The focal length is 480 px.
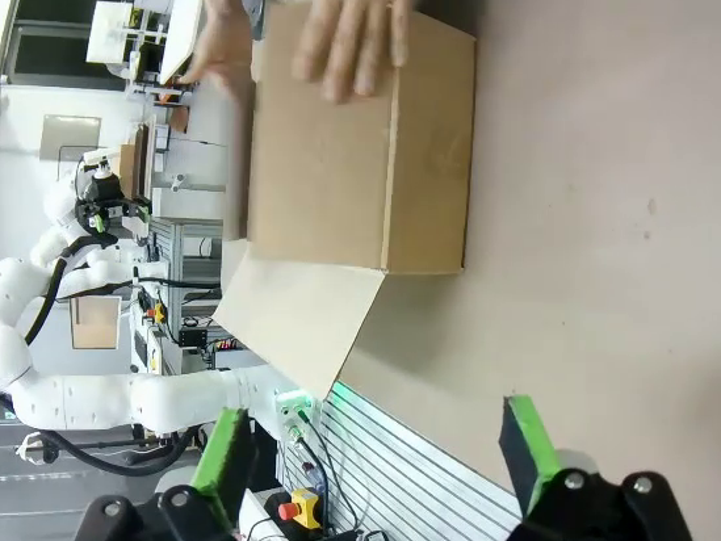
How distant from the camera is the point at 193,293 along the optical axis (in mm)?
2585

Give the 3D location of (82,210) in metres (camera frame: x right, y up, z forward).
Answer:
(-0.590, 0.129, 0.889)

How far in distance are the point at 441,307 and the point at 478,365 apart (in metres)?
0.077

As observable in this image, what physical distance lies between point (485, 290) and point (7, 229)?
650.0 cm

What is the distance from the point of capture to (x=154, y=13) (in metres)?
4.269

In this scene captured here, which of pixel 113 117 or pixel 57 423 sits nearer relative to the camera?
pixel 57 423

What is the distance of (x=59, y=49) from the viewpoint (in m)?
4.898

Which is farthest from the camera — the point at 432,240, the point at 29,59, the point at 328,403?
the point at 29,59

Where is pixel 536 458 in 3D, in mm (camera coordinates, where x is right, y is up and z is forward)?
(42, -45, 102)

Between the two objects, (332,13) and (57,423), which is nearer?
(332,13)

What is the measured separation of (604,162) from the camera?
345mm

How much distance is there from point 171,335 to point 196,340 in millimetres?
162

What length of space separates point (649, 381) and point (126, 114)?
21.347ft

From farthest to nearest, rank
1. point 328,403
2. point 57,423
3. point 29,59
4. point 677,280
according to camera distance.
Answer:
point 29,59, point 328,403, point 57,423, point 677,280

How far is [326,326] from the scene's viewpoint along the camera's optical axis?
464 mm

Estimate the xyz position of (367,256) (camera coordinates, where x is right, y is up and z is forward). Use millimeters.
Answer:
(6, 12, 423)

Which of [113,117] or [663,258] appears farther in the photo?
[113,117]

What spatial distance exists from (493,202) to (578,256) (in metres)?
0.108

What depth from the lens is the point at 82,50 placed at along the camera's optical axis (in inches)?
198.99

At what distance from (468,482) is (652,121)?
0.531m

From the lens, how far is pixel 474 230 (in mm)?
467

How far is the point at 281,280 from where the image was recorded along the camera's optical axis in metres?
0.573

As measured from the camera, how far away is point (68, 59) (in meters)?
5.002
